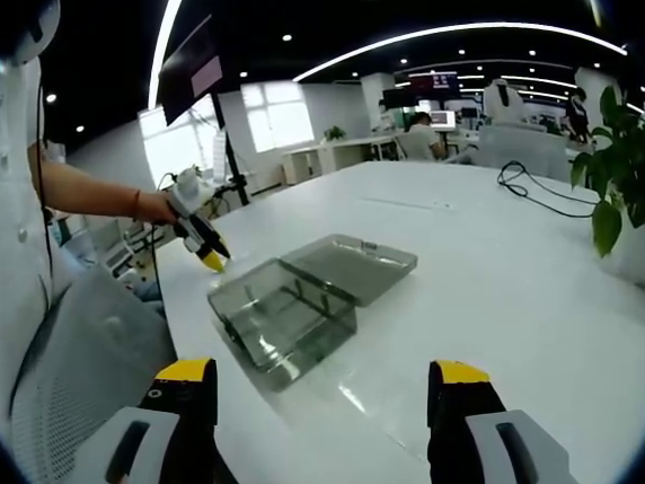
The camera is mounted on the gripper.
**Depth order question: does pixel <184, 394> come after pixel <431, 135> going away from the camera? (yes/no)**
No.

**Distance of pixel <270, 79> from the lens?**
185.2 inches.

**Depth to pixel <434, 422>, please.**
2.9 inches.

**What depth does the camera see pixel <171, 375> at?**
3.4 inches.

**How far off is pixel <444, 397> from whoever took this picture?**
2.9 inches.

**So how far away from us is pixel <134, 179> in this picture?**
140.0 inches.

